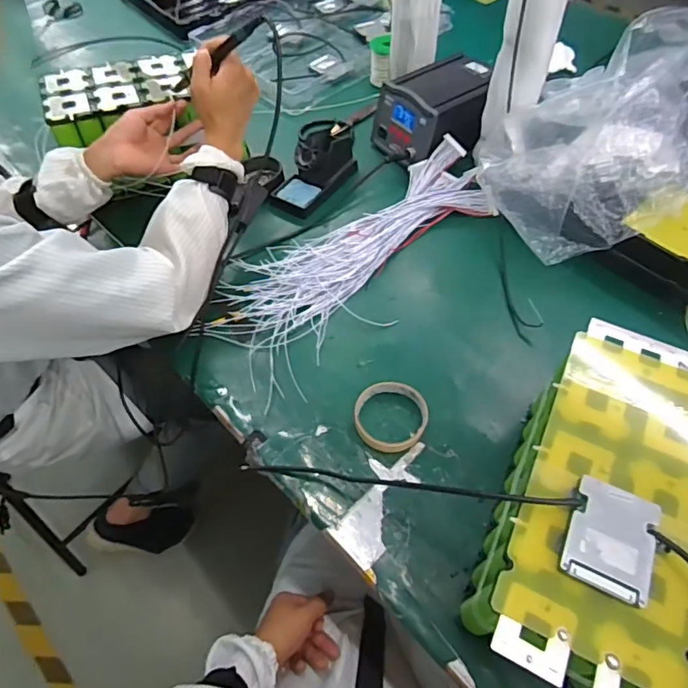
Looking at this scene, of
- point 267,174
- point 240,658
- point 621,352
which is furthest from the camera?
point 267,174

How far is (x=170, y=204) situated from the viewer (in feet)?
2.010

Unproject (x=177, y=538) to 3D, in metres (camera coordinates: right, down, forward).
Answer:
(-0.375, 0.438, 1.157)

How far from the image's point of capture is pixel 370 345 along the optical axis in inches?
25.96

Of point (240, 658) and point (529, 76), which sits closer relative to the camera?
point (240, 658)

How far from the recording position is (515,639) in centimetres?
36.3

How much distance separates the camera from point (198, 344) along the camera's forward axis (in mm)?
635

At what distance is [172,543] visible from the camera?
1.152 meters

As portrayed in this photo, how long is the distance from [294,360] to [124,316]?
204mm

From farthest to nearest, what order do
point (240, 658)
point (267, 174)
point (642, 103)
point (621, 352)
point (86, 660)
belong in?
point (86, 660), point (267, 174), point (642, 103), point (240, 658), point (621, 352)

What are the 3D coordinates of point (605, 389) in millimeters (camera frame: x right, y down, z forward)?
(240, 42, 473)

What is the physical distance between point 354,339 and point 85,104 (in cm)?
50.0

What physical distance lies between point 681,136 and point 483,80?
0.289 meters

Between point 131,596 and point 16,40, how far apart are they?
1172 millimetres

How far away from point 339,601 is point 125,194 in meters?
0.683

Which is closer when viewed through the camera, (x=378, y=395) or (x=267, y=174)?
(x=378, y=395)

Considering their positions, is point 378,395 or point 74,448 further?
point 74,448

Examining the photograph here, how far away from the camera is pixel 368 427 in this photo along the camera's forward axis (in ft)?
1.977

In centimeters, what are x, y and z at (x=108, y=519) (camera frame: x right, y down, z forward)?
(-49.4, 36.8, 108.2)

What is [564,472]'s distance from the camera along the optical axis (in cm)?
43.0

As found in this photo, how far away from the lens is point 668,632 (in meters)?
0.366

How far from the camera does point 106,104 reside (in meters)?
0.718

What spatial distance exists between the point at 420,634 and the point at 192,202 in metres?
0.526
